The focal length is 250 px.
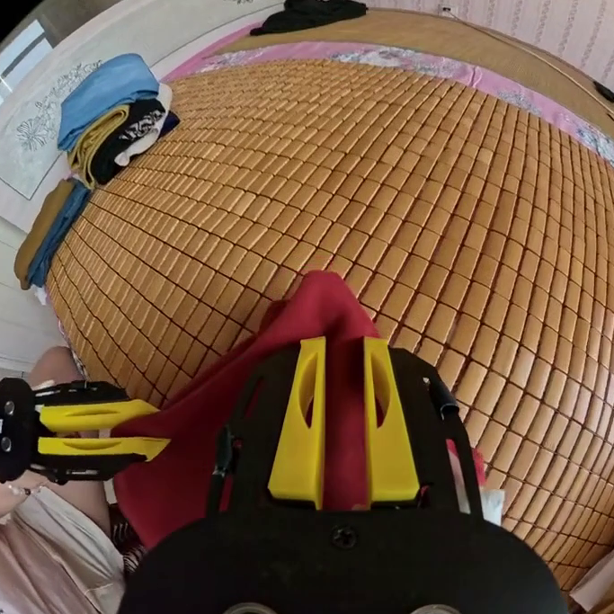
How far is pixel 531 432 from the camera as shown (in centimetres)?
16.7

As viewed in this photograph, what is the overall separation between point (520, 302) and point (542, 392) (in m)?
0.103

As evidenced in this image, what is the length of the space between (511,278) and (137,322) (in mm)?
489

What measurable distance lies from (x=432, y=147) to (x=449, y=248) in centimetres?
18.8

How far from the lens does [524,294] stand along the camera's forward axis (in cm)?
21.6

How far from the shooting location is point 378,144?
33.8 centimetres

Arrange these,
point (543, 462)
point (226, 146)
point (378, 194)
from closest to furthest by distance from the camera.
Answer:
point (543, 462), point (378, 194), point (226, 146)

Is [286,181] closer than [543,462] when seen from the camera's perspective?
No

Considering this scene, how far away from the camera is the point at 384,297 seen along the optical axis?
25.6 cm

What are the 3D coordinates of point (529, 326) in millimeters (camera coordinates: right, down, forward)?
(237, 14, 203)

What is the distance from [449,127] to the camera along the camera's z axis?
1.059ft

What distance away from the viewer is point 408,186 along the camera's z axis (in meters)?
0.300

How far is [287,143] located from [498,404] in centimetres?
47.3

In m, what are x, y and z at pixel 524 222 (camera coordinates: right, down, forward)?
(0.276, -0.122, 0.242)

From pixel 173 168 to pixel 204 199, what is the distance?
0.546ft

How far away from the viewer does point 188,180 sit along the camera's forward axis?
1.346 feet

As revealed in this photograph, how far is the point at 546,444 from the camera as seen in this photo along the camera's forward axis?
15.7 centimetres

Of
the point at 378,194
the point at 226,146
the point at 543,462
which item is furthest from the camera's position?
the point at 226,146

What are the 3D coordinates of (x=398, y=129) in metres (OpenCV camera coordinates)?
(0.136, -0.296, 0.341)

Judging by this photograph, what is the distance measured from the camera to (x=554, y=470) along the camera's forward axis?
5.63 inches

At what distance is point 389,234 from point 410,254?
0.118 ft

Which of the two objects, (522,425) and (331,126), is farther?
(331,126)

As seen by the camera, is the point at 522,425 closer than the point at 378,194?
Yes
